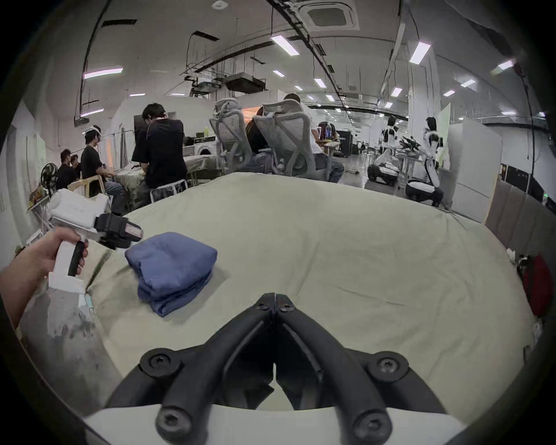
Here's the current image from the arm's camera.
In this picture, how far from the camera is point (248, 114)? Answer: 239.8 in
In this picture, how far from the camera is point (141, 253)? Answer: 10.4 in
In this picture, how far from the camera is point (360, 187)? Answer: 109.6 in
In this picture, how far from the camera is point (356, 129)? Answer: 239.9 in
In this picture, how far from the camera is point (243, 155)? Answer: 59.1 in
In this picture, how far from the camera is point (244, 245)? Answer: 16.1 in
